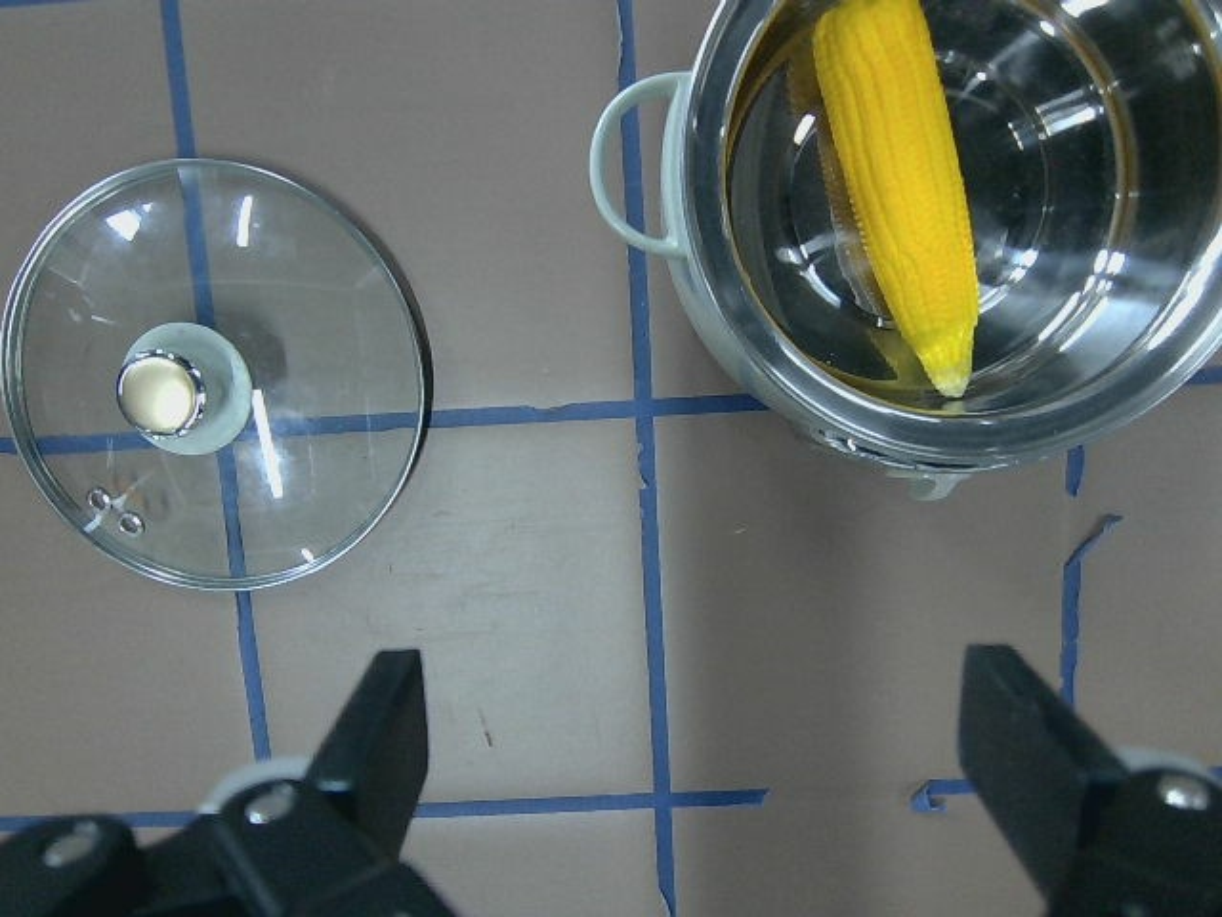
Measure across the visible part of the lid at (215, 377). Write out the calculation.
Real size ~ 23.8 cm
Endpoints: (215, 161), (215, 587)
Apparent size = 587 - 161 = 426 px
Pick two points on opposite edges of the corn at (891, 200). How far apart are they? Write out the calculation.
Real size ~ 4.8 cm
Endpoints: (852, 210), (961, 184)
Apparent size = sqrt((961 - 852)**2 + (210 - 184)**2) = 112 px
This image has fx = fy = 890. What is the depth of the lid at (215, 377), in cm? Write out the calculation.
Distance from the camera = focal length * real size / apparent size = 890 * 23.8 / 426 = 49.7 cm
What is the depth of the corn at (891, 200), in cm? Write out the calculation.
Distance from the camera = focal length * real size / apparent size = 890 * 4.8 / 112 = 38.1 cm
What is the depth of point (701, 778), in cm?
53.3
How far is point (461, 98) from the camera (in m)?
0.47
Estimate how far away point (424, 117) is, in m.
0.47
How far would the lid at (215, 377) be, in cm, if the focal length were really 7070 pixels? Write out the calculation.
Distance from the camera = focal length * real size / apparent size = 7070 * 23.8 / 426 = 395.0 cm
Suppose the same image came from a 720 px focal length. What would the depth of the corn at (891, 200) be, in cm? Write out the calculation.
Distance from the camera = focal length * real size / apparent size = 720 * 4.8 / 112 = 30.9 cm
